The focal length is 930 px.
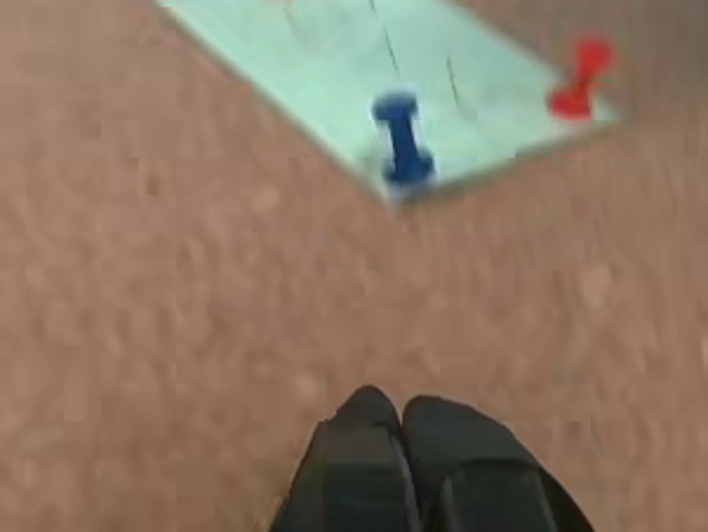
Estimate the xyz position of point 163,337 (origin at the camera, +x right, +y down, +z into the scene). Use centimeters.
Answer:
(-2.4, 0.9, 11.6)

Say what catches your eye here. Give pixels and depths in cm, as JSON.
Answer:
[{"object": "blue pin", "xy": [401, 137], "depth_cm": 14.0}]

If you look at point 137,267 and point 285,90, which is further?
point 285,90

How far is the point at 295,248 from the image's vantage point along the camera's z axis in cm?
13.0

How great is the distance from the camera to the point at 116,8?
6.90 inches

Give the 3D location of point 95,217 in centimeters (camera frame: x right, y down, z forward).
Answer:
(-3.7, -0.7, 13.1)

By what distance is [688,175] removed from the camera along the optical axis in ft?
0.503

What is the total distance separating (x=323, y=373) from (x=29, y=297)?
0.039 metres

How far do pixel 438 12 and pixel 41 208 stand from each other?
0.298 ft

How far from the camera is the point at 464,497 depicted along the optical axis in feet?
0.245

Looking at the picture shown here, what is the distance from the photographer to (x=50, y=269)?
0.123 m

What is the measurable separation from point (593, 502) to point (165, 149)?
82 millimetres

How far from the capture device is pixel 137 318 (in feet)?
0.386

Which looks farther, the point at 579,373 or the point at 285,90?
the point at 285,90

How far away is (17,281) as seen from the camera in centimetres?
12.1

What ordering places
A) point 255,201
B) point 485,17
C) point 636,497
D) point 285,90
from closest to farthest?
point 636,497 < point 255,201 < point 285,90 < point 485,17

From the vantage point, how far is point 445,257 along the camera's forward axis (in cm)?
13.2

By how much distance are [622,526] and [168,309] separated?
0.061 metres
